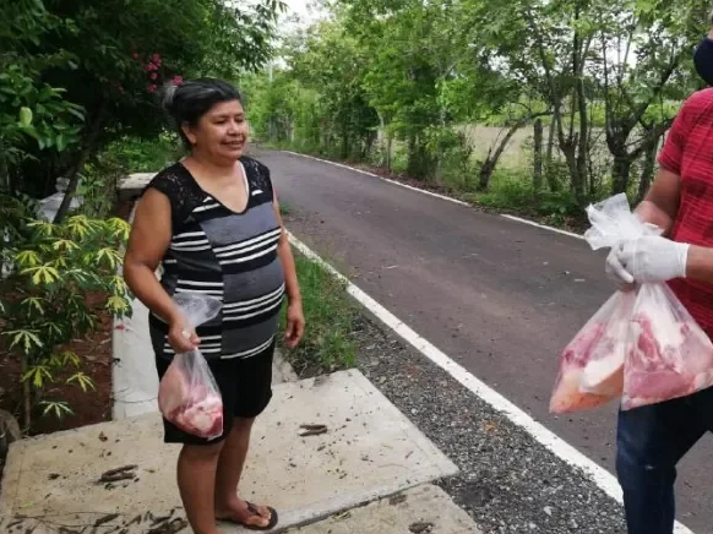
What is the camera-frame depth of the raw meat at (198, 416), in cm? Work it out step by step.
Edges: (166, 418), (222, 418)
Physical size across the view ≈ 17.6 cm
Size in pixels = 222 − 166 = 56 px
Focal length ≈ 620 px
Depth = focal length × physical size / size in pixels = 620 × 17.6 / 56 = 194.9 cm
